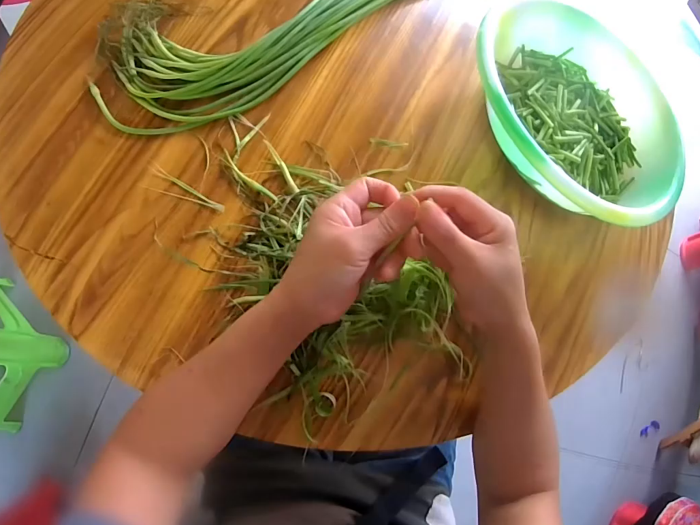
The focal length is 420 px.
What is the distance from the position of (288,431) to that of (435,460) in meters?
0.273

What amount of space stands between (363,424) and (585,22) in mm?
549

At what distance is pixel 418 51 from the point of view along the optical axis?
0.462 metres

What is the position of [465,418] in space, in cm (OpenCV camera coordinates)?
(11.6, 15.1, 37.8)

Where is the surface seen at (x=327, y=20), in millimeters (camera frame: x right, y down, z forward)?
(-17, -284, 433)

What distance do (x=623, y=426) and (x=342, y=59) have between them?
1.434 meters

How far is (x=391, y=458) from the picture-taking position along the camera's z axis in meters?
0.513

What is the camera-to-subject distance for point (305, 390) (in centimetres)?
35.5

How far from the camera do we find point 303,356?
360 millimetres

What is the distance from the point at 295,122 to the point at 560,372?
38.6 centimetres

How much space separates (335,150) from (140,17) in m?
0.310

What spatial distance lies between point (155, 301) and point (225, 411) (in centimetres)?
14.0

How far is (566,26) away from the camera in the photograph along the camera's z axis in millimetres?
440

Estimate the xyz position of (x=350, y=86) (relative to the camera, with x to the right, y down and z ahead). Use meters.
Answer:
(0.005, -0.194, 0.437)

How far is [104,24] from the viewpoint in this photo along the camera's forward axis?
1.386 feet

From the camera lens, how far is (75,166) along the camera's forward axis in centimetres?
38.6

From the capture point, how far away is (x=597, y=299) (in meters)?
0.418

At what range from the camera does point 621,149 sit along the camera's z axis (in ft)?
1.453
